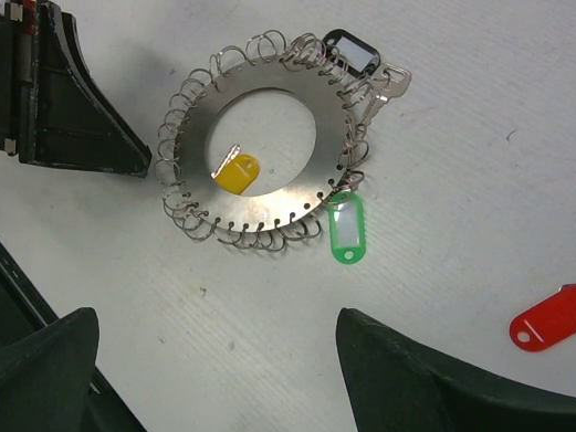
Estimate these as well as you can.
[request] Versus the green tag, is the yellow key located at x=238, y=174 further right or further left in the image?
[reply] left
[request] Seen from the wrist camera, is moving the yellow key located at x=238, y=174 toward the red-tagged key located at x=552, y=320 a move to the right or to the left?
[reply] right
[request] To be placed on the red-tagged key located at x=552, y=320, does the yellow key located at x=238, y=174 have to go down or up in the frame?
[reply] down
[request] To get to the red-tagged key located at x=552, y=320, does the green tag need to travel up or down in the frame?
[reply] down
